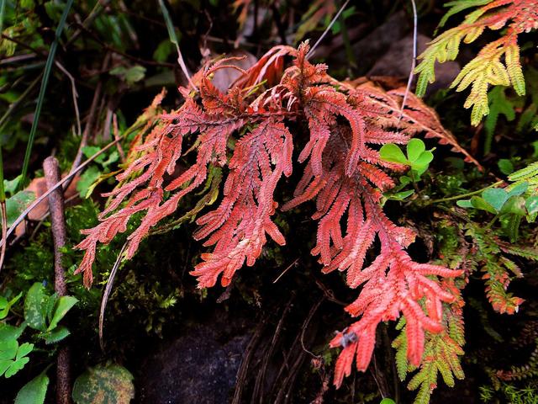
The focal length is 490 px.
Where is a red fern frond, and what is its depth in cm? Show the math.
Location: (259, 178)
Opposite edges: (155, 124), (457, 273)
Size in the image = √((457 - 155)² + (273 - 124)²) = 337 px
Real size ≈ 11.5 cm
Depth = focal length · real size / size in the image = 490 · 11.5 / 337 = 16.7 cm
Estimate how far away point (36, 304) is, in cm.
18.5
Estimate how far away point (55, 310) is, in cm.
18.0
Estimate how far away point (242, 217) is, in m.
0.163
